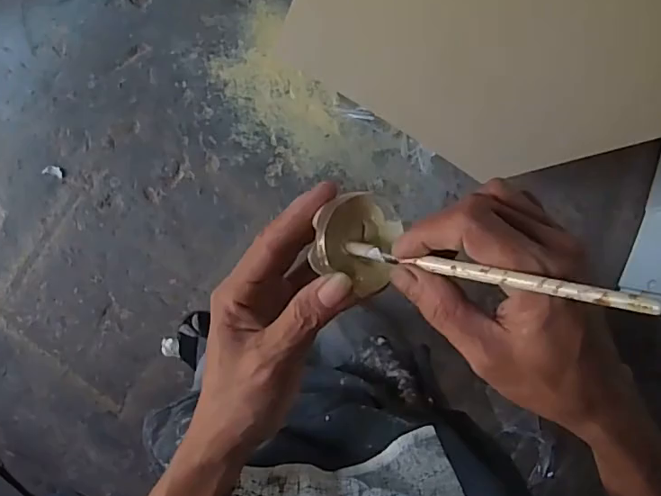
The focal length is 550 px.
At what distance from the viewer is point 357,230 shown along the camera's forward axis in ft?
1.057

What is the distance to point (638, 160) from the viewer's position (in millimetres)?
1747

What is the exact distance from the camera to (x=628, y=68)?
186.4 centimetres

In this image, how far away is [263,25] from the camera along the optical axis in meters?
1.404

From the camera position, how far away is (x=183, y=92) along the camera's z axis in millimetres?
1335

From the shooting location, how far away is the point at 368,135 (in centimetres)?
145.6

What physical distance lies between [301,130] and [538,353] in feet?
4.104

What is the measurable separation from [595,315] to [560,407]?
0.046 m

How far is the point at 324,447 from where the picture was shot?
41.6 centimetres

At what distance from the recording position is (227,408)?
0.299 metres

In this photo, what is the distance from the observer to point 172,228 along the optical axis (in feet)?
4.332

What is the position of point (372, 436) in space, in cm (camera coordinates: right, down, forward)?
(3.5, 14.1, 39.8)

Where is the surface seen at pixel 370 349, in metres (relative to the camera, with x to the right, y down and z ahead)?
(0.044, 0.107, 0.581)

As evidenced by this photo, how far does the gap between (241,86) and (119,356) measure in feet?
2.484

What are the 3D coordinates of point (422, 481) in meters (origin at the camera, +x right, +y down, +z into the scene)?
(0.066, 0.156, 0.347)
